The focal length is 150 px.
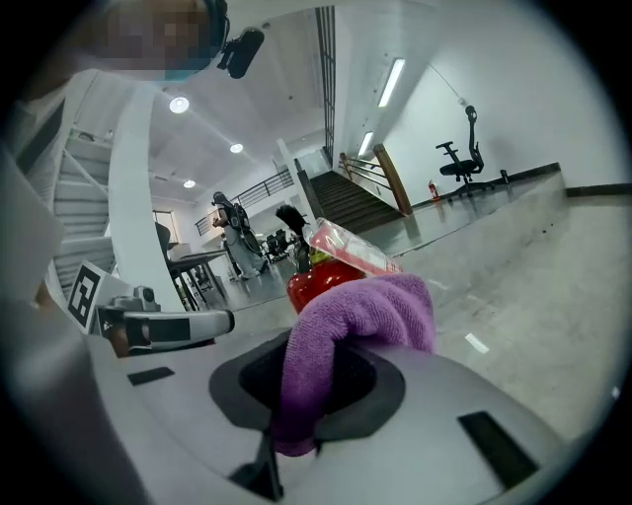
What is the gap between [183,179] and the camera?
17.347ft

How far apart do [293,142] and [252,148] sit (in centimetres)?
195.9

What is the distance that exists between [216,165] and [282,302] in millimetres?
8164

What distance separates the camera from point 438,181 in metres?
2.306

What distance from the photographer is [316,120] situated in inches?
219.61

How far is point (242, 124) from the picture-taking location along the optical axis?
178.42 inches

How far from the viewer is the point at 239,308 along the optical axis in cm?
62.2

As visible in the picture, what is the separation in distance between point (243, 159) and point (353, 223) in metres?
6.796

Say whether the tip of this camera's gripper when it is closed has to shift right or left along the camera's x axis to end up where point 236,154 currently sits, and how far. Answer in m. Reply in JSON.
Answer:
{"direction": "left", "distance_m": 3.562}

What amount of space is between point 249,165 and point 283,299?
8099 millimetres

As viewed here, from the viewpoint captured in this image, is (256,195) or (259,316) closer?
(259,316)

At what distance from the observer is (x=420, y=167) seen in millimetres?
2621

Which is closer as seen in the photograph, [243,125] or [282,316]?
[282,316]

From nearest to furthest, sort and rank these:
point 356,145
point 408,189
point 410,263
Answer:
point 410,263, point 408,189, point 356,145

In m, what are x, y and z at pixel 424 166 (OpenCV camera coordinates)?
(2.398, -1.921, 2.496)

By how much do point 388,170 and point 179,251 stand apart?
3.548m

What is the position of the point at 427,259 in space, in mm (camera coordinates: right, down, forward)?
(423, 18, 475)

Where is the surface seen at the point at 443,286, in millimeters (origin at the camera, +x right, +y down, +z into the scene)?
(527, 127, 481)

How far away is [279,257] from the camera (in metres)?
4.774

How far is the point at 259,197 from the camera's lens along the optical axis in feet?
21.021

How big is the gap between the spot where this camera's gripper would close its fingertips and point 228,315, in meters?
0.078

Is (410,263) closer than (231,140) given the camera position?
Yes

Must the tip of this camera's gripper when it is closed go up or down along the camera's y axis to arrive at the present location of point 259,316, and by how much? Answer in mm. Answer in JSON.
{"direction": "down", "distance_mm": 203}

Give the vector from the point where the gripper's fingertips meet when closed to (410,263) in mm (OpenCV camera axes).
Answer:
(359, -21, 377)

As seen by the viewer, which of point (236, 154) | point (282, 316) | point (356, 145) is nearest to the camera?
point (282, 316)

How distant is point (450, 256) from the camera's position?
0.463 m

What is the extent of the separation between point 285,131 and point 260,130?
117.6 cm
